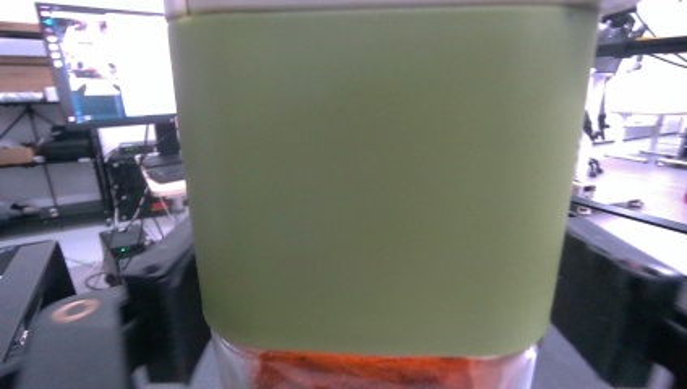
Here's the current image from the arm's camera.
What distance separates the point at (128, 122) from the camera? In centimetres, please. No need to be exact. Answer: Looks like 119 centimetres.
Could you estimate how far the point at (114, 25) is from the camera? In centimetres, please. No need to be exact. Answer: That's 111 centimetres.
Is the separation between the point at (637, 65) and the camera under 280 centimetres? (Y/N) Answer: N
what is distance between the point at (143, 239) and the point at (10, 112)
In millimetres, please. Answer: Looks like 1742 millimetres.
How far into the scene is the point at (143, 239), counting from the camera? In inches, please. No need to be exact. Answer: Maybe 54 inches.
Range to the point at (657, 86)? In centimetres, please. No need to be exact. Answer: About 457 centimetres from the camera.
